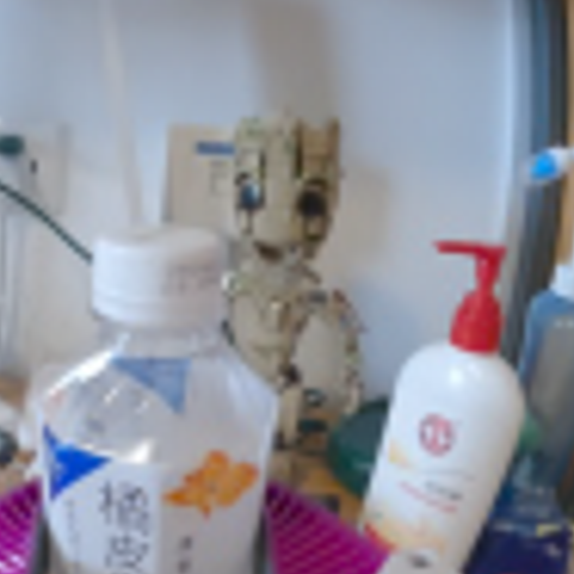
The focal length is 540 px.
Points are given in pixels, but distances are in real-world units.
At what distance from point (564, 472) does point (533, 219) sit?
0.710 feet

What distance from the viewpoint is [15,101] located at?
16.14 inches

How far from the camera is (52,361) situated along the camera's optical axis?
47.2cm

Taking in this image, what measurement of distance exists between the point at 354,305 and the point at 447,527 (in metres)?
0.26

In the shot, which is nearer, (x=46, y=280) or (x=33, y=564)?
(x=33, y=564)

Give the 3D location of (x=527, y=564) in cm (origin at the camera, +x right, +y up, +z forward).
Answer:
(15.9, -16.5, 26.9)

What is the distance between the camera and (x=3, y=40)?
0.39 m

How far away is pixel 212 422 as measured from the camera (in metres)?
0.10

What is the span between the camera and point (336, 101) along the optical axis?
0.44 meters

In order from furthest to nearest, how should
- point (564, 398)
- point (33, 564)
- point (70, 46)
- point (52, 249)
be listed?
point (52, 249)
point (70, 46)
point (564, 398)
point (33, 564)

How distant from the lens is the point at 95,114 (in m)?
0.42

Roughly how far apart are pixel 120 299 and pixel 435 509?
23.4 cm

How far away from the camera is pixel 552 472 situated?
1.140 ft

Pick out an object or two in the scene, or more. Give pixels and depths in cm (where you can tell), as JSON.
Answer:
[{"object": "clear plastic water bottle", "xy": [151, 472]}, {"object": "spray bottle", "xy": [570, 268], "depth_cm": 32.2}]

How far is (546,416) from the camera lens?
13.08 inches

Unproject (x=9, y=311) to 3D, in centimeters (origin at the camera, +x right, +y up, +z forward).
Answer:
(-25.6, -2.5, 45.6)

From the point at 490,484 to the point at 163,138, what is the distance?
35.8 centimetres

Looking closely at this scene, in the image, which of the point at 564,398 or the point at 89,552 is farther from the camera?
the point at 564,398
